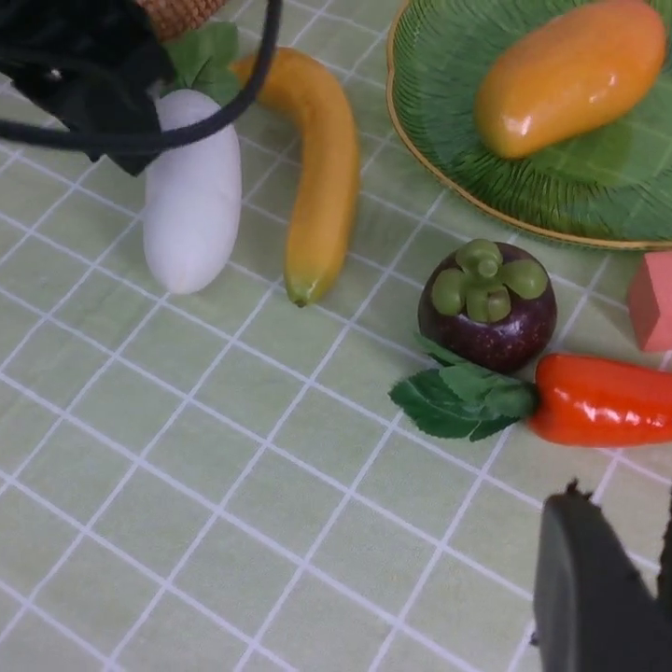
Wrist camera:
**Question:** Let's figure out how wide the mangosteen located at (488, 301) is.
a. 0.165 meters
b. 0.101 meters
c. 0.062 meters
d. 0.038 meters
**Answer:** c

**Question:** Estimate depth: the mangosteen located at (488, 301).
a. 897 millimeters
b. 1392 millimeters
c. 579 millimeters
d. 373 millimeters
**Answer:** d

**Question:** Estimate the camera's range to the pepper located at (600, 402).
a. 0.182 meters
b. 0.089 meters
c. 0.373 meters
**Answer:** c

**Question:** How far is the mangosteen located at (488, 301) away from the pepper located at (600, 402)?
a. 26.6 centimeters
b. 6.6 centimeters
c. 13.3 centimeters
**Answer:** b

